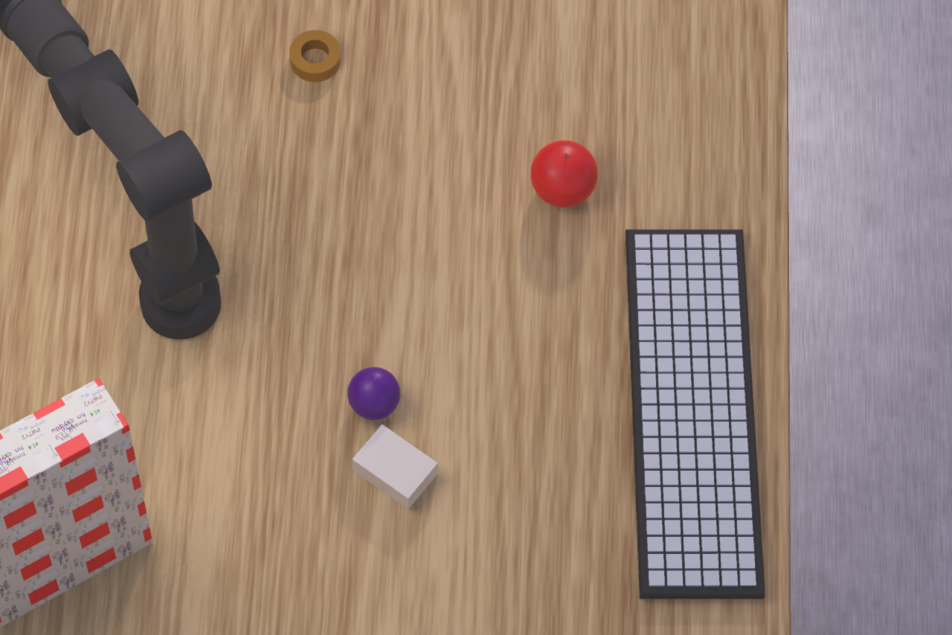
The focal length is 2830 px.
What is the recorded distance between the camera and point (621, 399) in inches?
120.01

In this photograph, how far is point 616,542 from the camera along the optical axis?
2.972 metres

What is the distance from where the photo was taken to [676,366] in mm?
3049

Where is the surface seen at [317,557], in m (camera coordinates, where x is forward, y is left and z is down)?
(2.957, 0.165, 0.251)

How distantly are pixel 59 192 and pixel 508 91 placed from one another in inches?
20.45

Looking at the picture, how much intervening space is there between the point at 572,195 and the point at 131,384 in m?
0.524

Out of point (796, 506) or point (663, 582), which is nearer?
point (663, 582)

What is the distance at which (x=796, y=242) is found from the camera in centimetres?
410.8

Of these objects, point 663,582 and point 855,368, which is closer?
point 663,582

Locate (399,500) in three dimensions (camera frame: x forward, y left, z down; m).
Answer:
(2.980, 0.080, 0.193)

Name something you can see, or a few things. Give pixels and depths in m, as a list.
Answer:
- keyboard (693,416): 3.026 m

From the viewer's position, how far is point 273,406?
3035 mm

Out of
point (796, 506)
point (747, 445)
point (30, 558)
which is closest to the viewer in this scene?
point (30, 558)

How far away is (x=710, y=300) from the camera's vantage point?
3.087 m

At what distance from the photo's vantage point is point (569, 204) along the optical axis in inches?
122.94

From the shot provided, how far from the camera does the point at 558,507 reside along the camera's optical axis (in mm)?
2989

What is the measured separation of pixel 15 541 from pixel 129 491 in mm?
127

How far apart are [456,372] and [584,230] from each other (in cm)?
22.7
